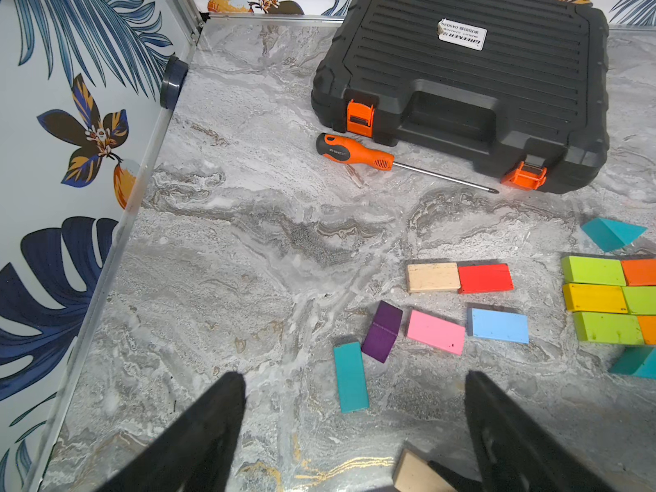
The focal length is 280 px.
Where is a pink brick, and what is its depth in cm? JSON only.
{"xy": [431, 330], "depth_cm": 30.3}
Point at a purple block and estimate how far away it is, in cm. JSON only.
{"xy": [384, 329], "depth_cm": 29.2}
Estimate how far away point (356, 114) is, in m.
0.36
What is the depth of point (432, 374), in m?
0.30
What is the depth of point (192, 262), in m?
0.35
